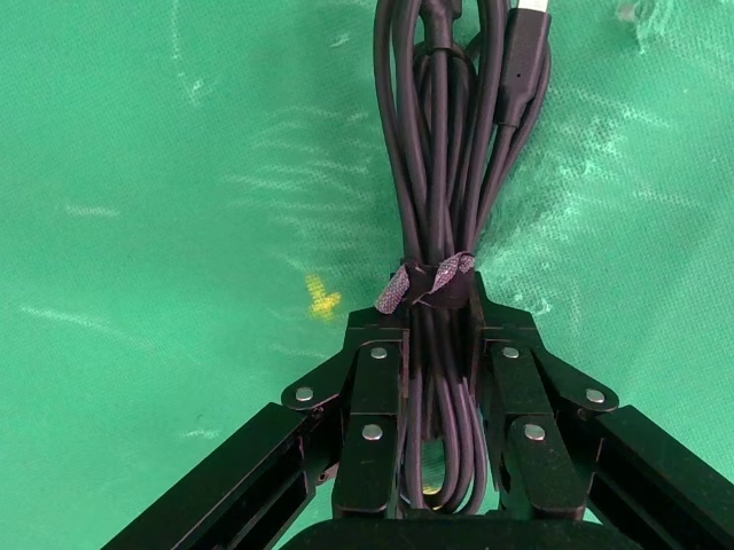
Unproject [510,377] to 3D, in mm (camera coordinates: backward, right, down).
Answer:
(-108, 32, 23)

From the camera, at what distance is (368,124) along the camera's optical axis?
0.155m

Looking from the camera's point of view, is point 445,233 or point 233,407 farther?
point 233,407

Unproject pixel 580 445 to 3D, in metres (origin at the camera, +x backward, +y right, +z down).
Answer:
(-0.102, 0.046, 0.036)

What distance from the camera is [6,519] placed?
206 mm

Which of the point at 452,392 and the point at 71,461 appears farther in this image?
the point at 71,461

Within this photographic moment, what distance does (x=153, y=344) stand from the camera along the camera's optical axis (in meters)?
0.181

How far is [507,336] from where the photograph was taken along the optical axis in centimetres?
12.7

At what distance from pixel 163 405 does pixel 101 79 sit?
0.111 metres

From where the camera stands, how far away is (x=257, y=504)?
0.091 m

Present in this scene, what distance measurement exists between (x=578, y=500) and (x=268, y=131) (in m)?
0.133

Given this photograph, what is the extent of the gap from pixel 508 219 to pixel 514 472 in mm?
90

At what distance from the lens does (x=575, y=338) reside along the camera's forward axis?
0.162 metres

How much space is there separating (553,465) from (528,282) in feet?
0.279

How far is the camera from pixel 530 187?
0.500 ft

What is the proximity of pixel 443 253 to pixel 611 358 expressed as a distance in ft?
0.240

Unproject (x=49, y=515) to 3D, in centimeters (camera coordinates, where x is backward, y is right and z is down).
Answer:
(-20.3, -12.4, 9.4)

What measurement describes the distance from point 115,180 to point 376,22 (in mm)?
99

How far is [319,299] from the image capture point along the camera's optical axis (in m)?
0.170

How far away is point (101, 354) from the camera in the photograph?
0.605ft

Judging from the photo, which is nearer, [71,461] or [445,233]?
[445,233]
